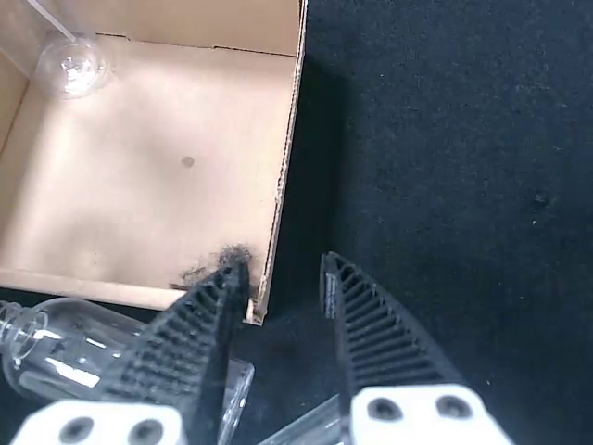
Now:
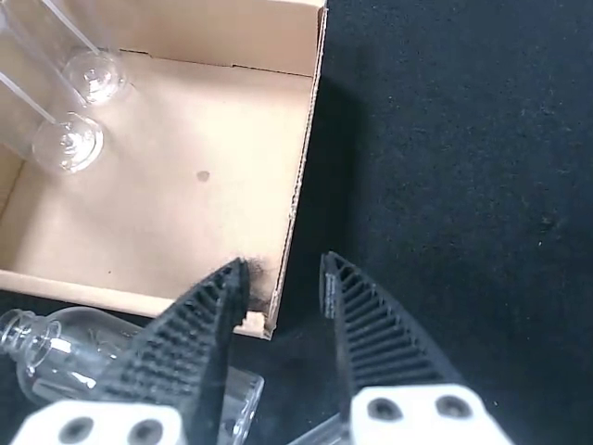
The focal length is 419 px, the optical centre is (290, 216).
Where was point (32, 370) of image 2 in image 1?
[18, 362]
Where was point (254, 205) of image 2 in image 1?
[242, 189]
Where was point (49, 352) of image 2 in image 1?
[36, 344]
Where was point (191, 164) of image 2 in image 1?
[175, 150]
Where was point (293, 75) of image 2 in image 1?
[276, 55]
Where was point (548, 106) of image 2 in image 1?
[542, 81]
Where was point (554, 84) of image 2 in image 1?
[549, 58]
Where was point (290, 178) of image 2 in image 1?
[275, 161]
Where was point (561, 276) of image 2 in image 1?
[556, 255]
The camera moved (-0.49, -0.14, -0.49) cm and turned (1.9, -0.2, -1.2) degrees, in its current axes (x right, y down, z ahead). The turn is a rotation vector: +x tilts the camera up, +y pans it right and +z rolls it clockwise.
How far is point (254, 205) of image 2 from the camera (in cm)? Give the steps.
Match in image 1: (242, 189)
Lens distortion: small
Corrected for the turn = (242, 189) rotated by (-1.9, 0.2, 1.2) degrees = (244, 202)
Shift in x = 244 - 254 = -10 px
Pixels from centre = 244 - 290 = -46 px
Depth = (focal length * move right - pixels from centre * move ahead) / shift = (419 * (-0.49) - (-46) * (-0.49)) / (-10) = (-205.31 - 22.54) / (-10) = -227.85 / (-10) = 22.8 cm
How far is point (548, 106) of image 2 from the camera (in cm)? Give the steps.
Match in image 1: (542, 81)
Lens distortion: small
Corrected for the turn = (542, 81) rotated by (-1.9, 0.2, 1.2) degrees = (544, 101)
Shift in y = 101 - 106 = -5 px, too small to triangulate
Depth ≈ 23.4 cm
